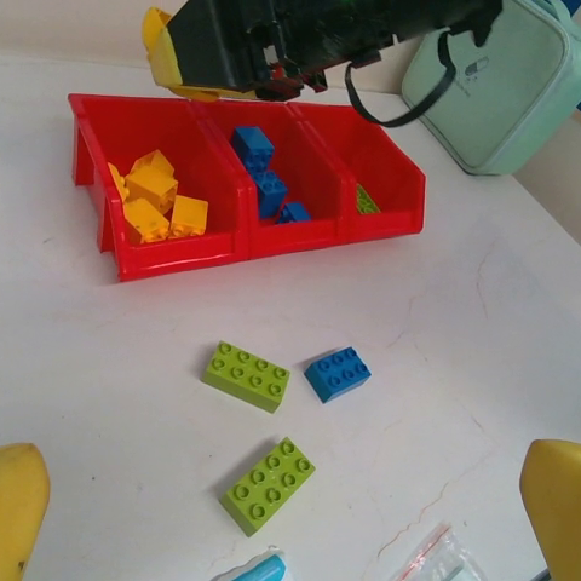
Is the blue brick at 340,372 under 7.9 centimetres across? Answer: Yes
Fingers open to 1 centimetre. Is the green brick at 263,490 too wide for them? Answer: Yes
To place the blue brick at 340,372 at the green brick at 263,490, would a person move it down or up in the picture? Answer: Down
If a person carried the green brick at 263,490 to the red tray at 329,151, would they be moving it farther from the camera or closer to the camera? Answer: Farther
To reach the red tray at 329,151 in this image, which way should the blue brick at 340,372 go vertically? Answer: Up
